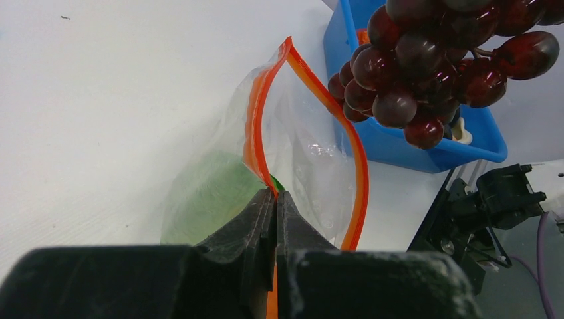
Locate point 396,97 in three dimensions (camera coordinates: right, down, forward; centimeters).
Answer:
(6.3, -3.7, 16.4)

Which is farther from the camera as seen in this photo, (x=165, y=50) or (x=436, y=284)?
(x=165, y=50)

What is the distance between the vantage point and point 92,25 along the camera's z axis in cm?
44.7

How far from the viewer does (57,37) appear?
414mm

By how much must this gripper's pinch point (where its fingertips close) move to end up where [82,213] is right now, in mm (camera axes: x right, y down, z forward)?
(-226, 41, 174)

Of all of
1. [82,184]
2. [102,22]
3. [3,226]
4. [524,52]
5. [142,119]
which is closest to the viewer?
[524,52]

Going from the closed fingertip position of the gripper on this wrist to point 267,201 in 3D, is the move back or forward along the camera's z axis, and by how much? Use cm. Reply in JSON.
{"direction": "back", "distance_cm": 2.6}

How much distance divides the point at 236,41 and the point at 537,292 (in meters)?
0.75

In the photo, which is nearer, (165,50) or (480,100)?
(480,100)

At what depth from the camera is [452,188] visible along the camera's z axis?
22.33 inches

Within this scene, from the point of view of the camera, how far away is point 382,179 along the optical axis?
53.6cm

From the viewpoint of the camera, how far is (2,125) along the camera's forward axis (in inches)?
13.15

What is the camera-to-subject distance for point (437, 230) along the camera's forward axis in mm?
514

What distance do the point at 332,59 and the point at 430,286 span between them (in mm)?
599

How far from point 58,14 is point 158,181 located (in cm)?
31.2

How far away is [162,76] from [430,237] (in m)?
0.52

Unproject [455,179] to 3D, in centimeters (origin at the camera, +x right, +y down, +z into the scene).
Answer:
(35.3, 3.4, 59.5)

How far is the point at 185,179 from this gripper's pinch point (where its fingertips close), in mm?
265

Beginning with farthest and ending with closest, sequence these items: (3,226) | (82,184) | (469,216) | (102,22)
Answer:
1. (469,216)
2. (102,22)
3. (82,184)
4. (3,226)

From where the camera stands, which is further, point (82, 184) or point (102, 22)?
point (102, 22)

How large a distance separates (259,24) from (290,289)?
654 millimetres

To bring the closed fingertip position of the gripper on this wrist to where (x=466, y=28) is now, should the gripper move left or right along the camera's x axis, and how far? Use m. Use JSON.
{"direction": "right", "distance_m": 0.093}

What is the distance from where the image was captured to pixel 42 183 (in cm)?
32.3

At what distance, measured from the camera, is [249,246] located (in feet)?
0.25

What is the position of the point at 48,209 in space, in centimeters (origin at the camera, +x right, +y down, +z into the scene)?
(-26.1, 5.1, 31.3)

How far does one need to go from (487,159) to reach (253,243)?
0.53 metres

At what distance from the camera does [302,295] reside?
3.1 cm
